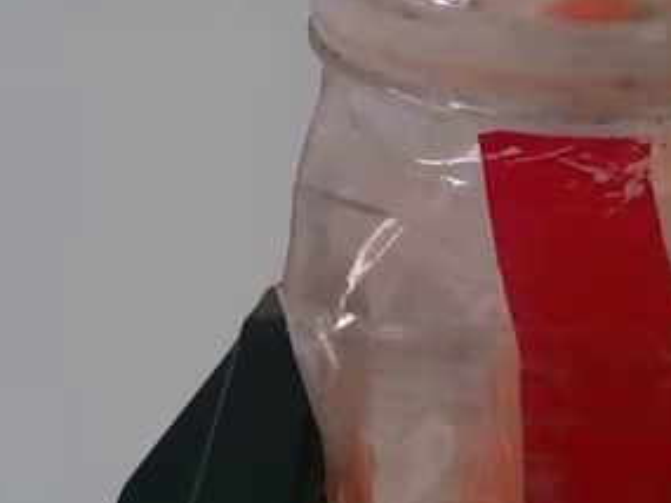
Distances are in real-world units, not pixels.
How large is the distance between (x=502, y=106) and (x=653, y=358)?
0.065 feet

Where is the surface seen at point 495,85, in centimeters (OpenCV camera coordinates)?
(1.1, -1.1, 6.3)

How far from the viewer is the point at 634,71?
0.199 ft

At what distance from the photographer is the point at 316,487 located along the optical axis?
68mm

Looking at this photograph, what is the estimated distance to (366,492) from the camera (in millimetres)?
67

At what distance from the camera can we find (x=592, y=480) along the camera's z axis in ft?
0.198

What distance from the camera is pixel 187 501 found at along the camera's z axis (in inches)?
2.55

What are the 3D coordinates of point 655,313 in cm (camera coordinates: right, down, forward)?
(2.1, 0.4, 5.9)

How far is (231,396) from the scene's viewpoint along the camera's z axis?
0.072 metres

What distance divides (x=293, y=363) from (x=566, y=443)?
23 mm

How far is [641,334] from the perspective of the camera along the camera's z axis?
5.8cm

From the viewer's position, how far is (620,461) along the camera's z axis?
6.0 centimetres

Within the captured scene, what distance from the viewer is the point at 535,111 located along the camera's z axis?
6.3 cm

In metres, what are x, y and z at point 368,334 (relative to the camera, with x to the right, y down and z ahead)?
(0.002, 0.006, 0.064)
